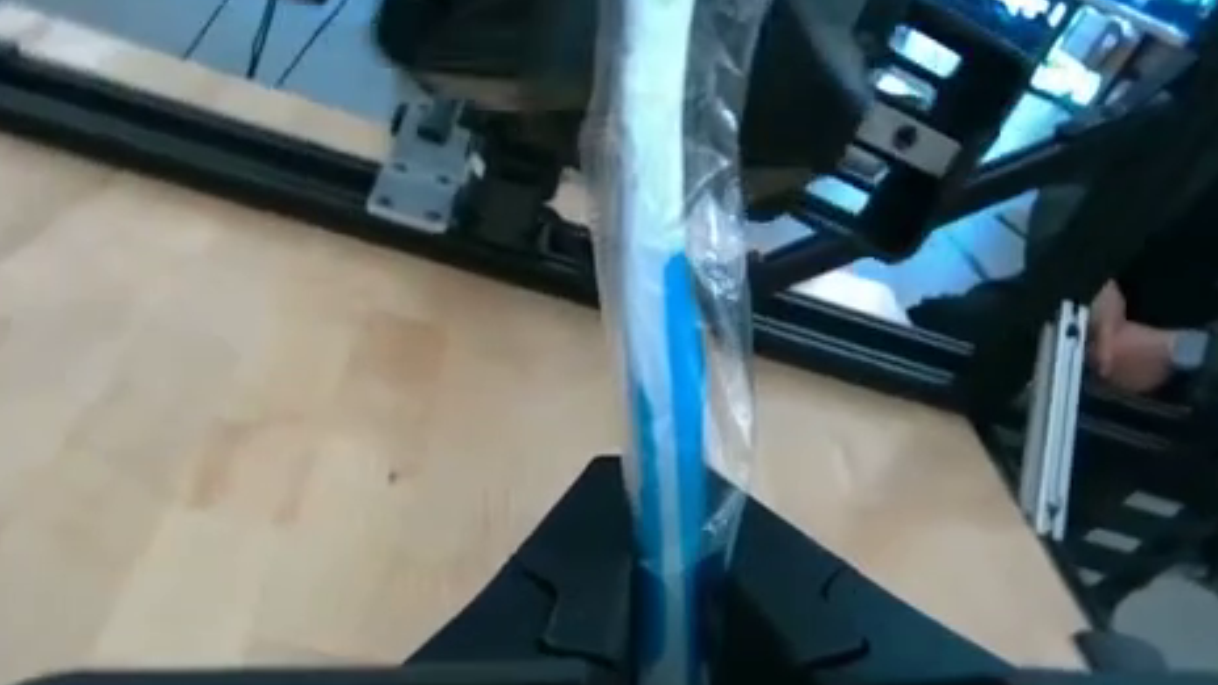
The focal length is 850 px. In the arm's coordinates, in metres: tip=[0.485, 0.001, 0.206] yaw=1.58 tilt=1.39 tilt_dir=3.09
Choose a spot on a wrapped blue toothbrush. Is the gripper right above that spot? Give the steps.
Wrapped blue toothbrush: pixel (668, 308)
Spot straight below the gripper: (644, 487)
Error right in the picture: about -0.010 m (measured in the arm's xy plane; from this camera angle, the point appears right of the landing spot)
Error up in the picture: about -0.009 m (measured in the arm's xy plane; from this camera angle, the point appears above the landing spot)
Picture right, in the arm's axes = (cos(yaw), sin(yaw)) = (cos(1.58), sin(1.58)) = (-0.009, 1.000)
Picture up, in the arm's axes = (-sin(yaw), cos(yaw)) = (-1.000, -0.009)
Move = error right * picture right + error up * picture up = -0.010 * (-0.009, 1.000) + (-0.009) * (-1.000, -0.009) = (0.009, -0.010) m
Target = tip + move = (0.485, 0.001) + (0.009, -0.010) = (0.494, -0.009) m
Length of the move = sqrt(0.009^2 + (-0.010)^2) = 0.013 m
Lined up (within 0.02 m)? 0.013 < 0.02, so yes
